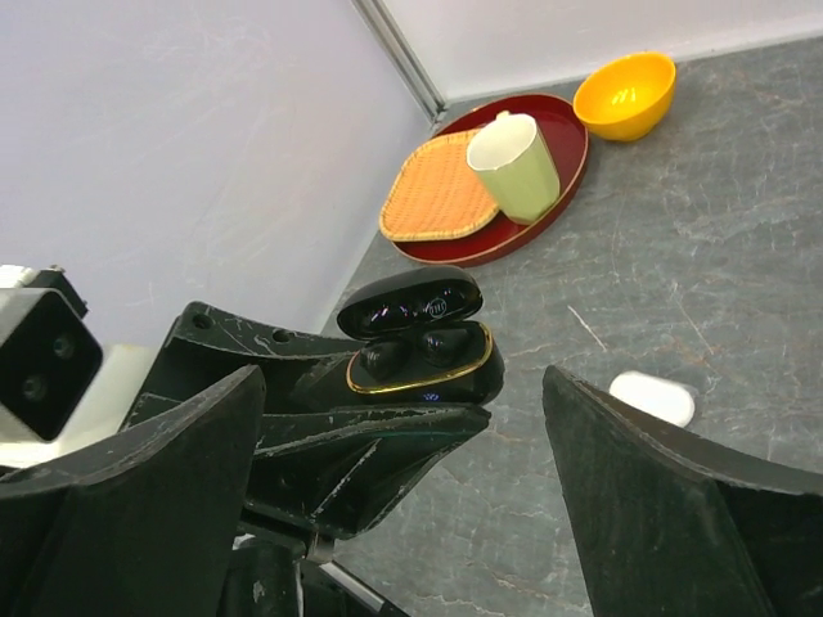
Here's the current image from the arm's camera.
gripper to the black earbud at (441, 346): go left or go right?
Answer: right
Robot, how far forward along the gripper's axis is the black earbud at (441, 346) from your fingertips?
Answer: around 1.8 centimeters
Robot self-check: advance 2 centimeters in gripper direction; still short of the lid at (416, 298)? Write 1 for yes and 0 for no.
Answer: 1
